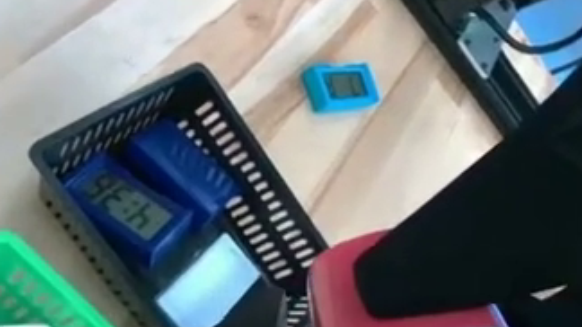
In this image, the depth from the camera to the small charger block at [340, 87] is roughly 46.0 centimetres.
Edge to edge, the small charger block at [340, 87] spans 3.7 centimetres.
